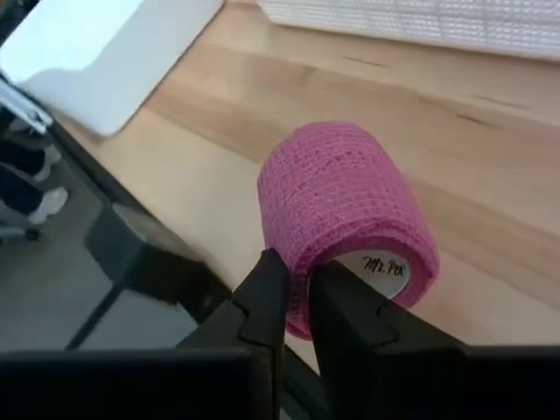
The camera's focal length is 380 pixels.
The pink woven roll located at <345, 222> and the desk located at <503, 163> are 111 millimeters apart.
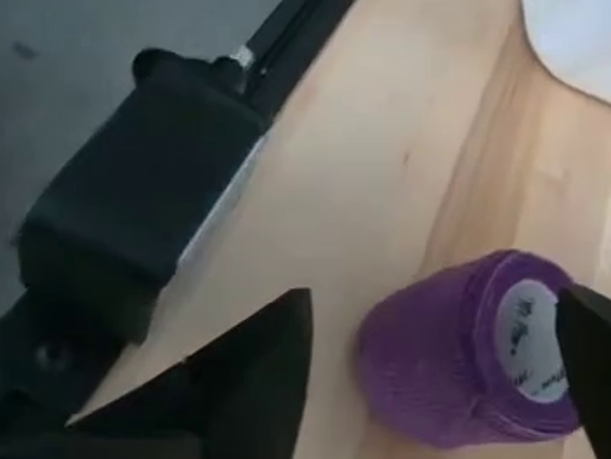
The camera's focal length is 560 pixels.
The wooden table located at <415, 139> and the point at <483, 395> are 108 millimeters apart.
